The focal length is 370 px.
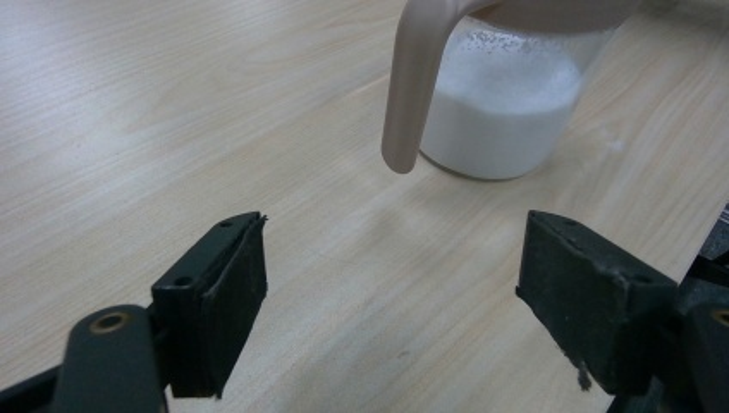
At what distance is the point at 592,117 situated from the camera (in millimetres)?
220

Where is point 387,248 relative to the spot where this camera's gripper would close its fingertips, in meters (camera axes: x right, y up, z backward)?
(0.000, -0.011, -0.049)

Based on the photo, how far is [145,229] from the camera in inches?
6.51

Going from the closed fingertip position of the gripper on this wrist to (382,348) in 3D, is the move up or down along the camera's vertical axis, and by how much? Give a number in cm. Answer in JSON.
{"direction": "down", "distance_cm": 4.4}

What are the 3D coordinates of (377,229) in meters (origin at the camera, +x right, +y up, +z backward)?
(0.006, -0.010, -0.168)

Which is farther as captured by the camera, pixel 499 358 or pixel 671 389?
pixel 499 358

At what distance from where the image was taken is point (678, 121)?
22.0cm

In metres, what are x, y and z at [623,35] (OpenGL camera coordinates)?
(0.199, 0.132, -0.285)

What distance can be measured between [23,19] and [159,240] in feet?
0.81

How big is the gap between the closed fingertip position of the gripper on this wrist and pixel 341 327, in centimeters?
5.0

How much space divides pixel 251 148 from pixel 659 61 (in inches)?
11.26

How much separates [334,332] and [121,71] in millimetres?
221

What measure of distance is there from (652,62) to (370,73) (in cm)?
20.1

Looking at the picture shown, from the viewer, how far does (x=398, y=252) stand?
0.16 metres

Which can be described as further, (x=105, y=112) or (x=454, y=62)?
(x=105, y=112)

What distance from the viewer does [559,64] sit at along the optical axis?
0.14 meters

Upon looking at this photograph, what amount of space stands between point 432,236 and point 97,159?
0.568 feet

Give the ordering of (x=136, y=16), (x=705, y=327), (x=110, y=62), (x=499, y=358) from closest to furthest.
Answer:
(x=705, y=327)
(x=499, y=358)
(x=110, y=62)
(x=136, y=16)

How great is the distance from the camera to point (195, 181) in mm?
183

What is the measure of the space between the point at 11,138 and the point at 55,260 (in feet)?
0.30

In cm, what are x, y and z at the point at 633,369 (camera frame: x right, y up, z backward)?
(4.9, -2.9, -6.7)

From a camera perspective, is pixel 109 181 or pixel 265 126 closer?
pixel 109 181

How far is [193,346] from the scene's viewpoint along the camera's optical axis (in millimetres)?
66

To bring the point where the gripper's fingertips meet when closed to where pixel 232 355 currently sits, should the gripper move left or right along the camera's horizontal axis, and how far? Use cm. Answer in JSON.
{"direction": "left", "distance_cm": 3.7}

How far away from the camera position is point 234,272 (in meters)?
0.08

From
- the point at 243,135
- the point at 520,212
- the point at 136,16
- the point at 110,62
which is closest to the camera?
the point at 520,212

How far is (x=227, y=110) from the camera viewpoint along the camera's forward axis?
217mm
